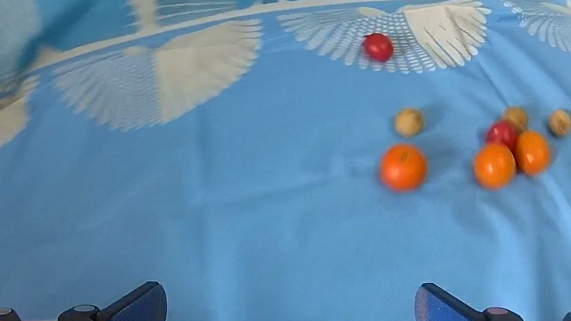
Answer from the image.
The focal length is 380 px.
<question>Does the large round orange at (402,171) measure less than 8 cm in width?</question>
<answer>Yes</answer>
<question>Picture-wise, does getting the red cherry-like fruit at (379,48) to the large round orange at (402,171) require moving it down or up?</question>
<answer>Down</answer>
